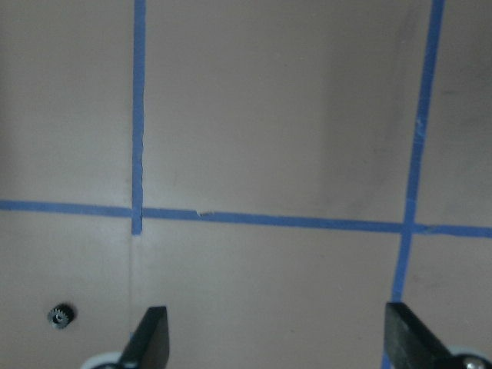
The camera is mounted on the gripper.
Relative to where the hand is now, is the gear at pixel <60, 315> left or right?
Left.
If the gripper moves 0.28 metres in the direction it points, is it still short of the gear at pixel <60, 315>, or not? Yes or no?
No.
